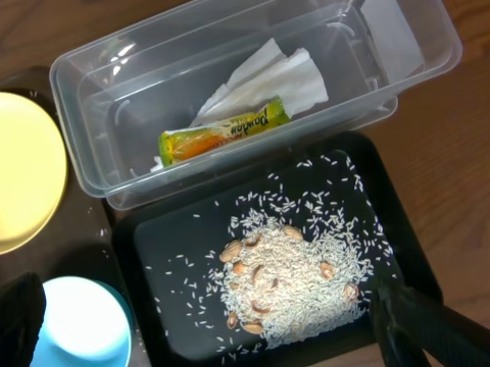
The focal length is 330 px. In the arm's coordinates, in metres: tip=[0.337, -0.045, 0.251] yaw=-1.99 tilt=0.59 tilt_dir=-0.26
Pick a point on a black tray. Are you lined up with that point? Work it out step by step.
Black tray: at (176, 245)
Spot straight below the gripper: (230, 253)
Gap right in the image ~ -0.057 m
Gap up in the image ~ 0.008 m
Image right, in the arm's axes = (cos(yaw), sin(yaw)) = (cos(-1.99), sin(-1.99)) = (-0.407, -0.913)
Image up, in the arm's axes = (-sin(yaw), cos(yaw)) = (0.913, -0.407)
Move = gap right * image right + gap up * image up = -0.057 * (-0.407, -0.913) + 0.008 * (0.913, -0.407) = (0.031, 0.049) m
Goal = tip + move = (0.337, -0.045) + (0.031, 0.049) = (0.368, 0.004) m
Distance to move = sqrt(0.031**2 + 0.049**2) = 0.058 m
Lined up (within 0.02 m)? 0.058 >= 0.02, so no
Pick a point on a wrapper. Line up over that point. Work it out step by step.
Wrapper: at (227, 133)
Spot straight below the gripper: (230, 253)
Gap right in the image ~ -0.002 m
Gap up in the image ~ 0.120 m
Image right, in the arm's axes = (cos(yaw), sin(yaw)) = (cos(-1.99), sin(-1.99)) = (-0.407, -0.913)
Image up, in the arm's axes = (-sin(yaw), cos(yaw)) = (0.913, -0.407)
Move = gap right * image right + gap up * image up = -0.002 * (-0.407, -0.913) + 0.120 * (0.913, -0.407) = (0.110, -0.047) m
Goal = tip + move = (0.337, -0.045) + (0.110, -0.047) = (0.447, -0.092) m
Distance to move = sqrt(0.110**2 + (-0.047)**2) = 0.120 m
Lined up already (within 0.02 m)? 0.120 >= 0.02, so no
